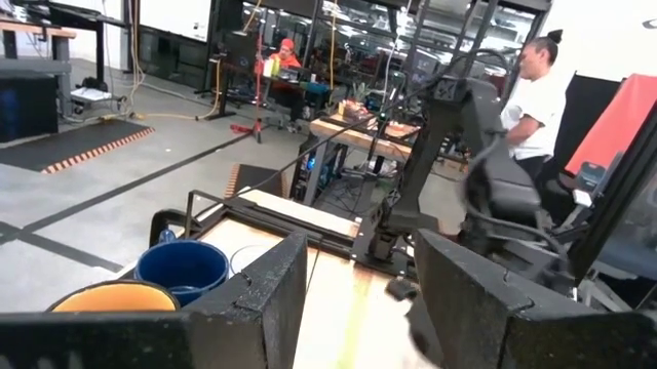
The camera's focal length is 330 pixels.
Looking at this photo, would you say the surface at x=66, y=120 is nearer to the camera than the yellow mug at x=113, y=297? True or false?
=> False
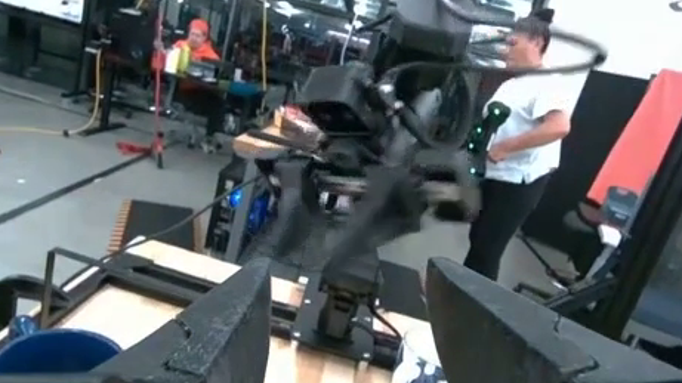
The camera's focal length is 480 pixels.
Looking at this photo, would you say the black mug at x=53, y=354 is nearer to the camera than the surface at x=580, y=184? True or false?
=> True
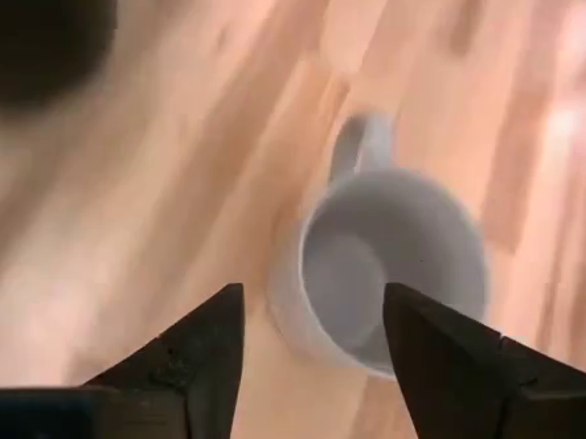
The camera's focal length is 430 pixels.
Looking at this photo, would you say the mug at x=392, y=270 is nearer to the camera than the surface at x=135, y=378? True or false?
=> False
